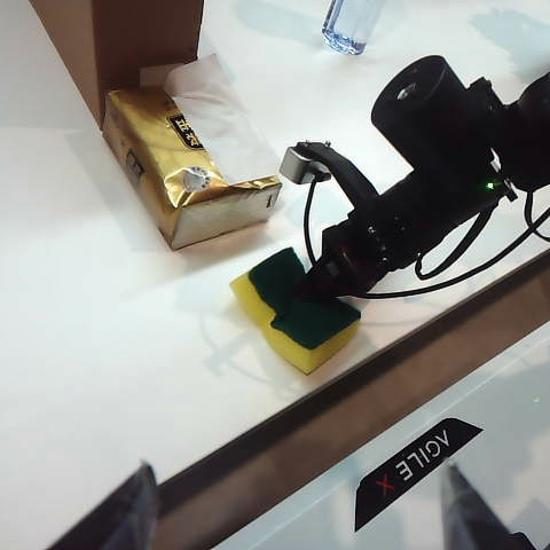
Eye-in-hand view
how much do we shift the wrist sideways to center the fingers on the tissue pack at (185, 172)
Give it in inches.
Around 5.0 in left.
How far ahead of the fingertips, along the gripper's axis, is the tissue pack at (185, 172) (inches)?
13.5 in.
